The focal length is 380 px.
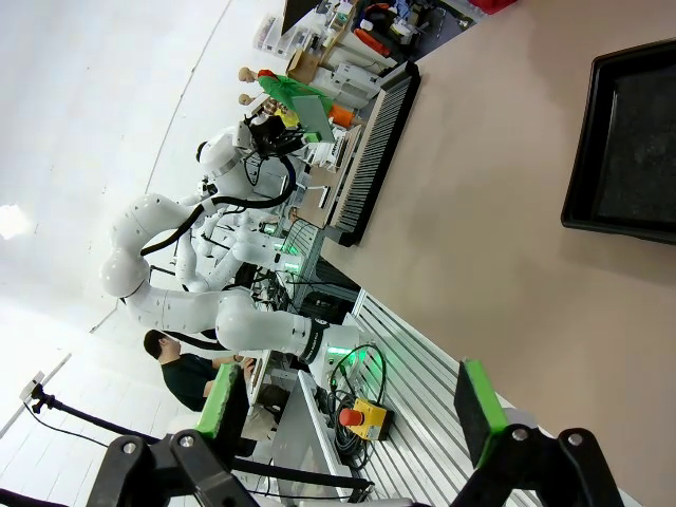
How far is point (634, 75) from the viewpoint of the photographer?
0.256m

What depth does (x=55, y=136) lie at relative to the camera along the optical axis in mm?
4114

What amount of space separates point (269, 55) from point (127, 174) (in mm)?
2568

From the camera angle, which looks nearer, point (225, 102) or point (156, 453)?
point (156, 453)

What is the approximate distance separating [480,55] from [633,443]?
0.647 metres

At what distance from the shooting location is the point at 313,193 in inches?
96.82

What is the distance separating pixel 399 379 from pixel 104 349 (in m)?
4.286

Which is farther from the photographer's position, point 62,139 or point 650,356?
point 62,139

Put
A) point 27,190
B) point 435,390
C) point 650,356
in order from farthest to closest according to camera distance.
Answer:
1. point 27,190
2. point 435,390
3. point 650,356

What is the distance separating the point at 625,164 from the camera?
0.259 m

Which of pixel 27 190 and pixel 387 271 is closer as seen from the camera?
pixel 387 271

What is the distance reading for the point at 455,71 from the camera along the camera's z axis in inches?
26.42

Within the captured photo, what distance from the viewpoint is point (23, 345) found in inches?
117.05

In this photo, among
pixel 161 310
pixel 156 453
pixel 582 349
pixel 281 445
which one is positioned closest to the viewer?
pixel 156 453

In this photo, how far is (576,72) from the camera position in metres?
0.352

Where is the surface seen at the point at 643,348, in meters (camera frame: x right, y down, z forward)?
(0.226, 0.064, 0.212)

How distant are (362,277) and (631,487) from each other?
0.659m

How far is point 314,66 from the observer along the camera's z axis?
4.554m

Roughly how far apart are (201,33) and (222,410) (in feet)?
18.516

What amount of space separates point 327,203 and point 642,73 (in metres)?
1.830

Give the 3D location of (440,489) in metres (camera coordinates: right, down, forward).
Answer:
(0.170, 0.382, 0.541)

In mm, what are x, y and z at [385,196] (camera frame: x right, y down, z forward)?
(101, -142, 830)

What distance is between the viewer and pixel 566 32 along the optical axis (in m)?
0.375
